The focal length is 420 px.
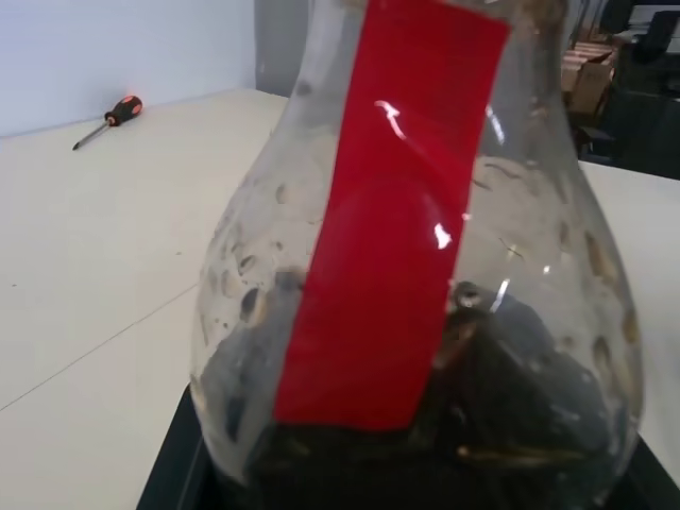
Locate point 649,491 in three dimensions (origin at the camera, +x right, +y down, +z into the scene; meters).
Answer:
(0.050, 0.037, 0.066)

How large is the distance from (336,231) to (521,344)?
3.3 centimetres

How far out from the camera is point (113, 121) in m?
0.56

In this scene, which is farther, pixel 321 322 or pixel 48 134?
pixel 48 134

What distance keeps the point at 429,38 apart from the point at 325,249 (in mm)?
41

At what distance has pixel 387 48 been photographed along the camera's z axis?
74 mm

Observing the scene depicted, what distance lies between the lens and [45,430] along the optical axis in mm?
190

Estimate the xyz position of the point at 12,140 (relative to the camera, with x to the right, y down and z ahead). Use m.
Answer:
(-0.404, -0.147, 0.508)

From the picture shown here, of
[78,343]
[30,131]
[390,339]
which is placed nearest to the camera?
[390,339]

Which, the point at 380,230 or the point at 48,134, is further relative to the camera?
the point at 48,134

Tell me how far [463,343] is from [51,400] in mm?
222

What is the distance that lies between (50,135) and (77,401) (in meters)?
0.47

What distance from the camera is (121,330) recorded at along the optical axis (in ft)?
0.81

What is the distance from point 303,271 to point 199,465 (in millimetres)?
35

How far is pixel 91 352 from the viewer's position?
0.23 m

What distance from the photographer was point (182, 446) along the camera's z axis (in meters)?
0.07

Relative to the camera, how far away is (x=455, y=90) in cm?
7.4

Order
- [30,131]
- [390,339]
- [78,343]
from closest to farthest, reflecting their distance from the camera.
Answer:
[390,339] < [78,343] < [30,131]

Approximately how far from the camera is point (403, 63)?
7.4cm

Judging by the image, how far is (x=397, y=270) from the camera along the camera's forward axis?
6.2 centimetres

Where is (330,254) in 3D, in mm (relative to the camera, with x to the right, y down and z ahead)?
(-1, -1, 65)

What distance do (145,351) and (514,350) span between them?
22.2 cm

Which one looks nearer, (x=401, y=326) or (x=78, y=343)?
(x=401, y=326)
